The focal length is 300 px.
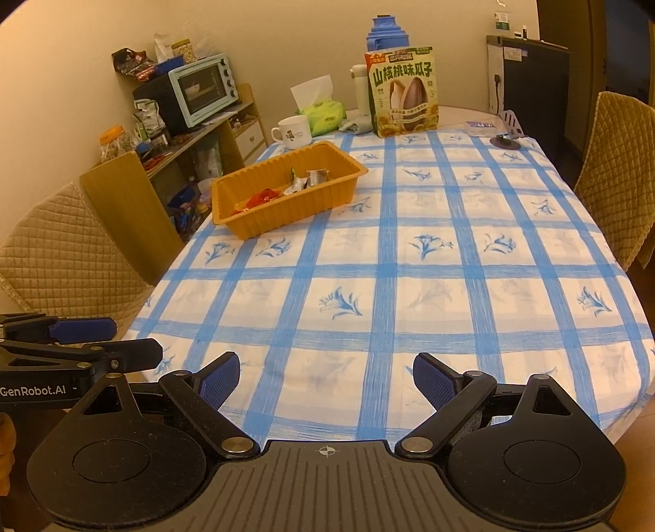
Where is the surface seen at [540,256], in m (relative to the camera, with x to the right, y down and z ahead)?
(0.317, -0.039, 0.372)

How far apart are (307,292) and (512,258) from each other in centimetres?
29.9

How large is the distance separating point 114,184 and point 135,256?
37.5cm

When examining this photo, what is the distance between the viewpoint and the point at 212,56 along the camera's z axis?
118.6cm

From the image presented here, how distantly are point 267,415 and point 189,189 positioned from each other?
1307 millimetres

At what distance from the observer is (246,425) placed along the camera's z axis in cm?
29.3

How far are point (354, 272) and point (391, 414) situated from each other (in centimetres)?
20.6

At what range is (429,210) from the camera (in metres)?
0.493

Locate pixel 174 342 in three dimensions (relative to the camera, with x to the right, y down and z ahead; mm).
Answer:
(-218, 85, 395)

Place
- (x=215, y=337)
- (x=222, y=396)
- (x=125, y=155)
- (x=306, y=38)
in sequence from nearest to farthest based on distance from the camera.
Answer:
(x=222, y=396) < (x=215, y=337) < (x=125, y=155) < (x=306, y=38)

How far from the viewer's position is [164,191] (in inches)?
53.24

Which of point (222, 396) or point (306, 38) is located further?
point (306, 38)

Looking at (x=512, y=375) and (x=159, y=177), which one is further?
(x=159, y=177)

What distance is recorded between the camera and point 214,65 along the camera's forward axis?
1162 mm

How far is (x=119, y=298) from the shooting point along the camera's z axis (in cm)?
94.3

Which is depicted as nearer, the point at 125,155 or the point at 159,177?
the point at 125,155

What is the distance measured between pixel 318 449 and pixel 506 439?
0.136 feet

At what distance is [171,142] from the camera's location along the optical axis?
1068 mm

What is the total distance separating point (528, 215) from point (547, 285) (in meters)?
0.169

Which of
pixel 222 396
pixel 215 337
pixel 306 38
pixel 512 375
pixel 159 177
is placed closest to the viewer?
pixel 222 396

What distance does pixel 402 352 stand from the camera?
32.4 cm

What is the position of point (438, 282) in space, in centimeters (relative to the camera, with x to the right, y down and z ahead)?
(14.5, 0.0, 38.1)

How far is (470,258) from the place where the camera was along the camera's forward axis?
40.0 centimetres
